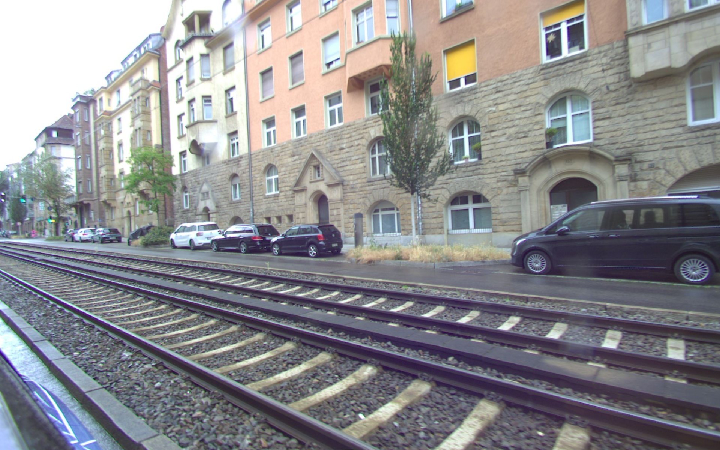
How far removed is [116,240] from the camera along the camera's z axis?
35737 millimetres

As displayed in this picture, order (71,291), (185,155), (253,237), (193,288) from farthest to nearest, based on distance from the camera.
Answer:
(185,155) > (253,237) > (71,291) > (193,288)

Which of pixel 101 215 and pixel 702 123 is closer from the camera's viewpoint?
pixel 702 123

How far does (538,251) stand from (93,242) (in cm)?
4073

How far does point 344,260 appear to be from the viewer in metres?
15.6

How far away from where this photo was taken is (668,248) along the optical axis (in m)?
8.29

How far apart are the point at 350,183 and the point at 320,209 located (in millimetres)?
3574

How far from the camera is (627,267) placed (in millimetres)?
8914

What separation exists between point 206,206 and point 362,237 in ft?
61.3

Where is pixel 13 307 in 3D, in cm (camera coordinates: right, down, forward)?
(-680, 163, 746)

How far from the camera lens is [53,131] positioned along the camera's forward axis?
227 ft

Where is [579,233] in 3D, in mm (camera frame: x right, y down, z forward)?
(5696, 239, 9443)

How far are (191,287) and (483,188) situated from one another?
11911mm

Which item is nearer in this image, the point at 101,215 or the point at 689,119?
the point at 689,119

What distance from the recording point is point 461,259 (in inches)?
488

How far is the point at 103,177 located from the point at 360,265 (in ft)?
149

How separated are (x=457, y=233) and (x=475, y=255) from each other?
4859mm

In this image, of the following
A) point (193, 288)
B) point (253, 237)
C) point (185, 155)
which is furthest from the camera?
point (185, 155)

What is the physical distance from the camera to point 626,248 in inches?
347

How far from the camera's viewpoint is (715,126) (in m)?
11.2

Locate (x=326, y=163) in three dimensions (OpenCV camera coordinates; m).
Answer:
(-1.63, -3.42, 21.82)

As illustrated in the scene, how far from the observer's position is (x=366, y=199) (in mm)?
20029

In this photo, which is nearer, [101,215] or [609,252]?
[609,252]
